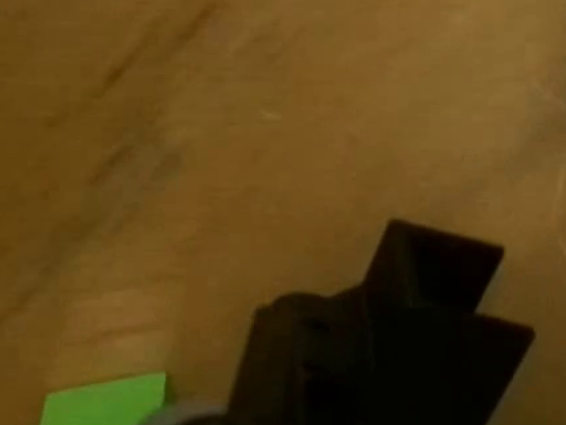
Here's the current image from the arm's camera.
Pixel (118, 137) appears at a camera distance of 8.7 inches.
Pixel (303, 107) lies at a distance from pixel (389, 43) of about 1.0 inches.
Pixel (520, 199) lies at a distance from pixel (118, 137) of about 3.8 inches.
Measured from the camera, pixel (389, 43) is 8.3 inches away.
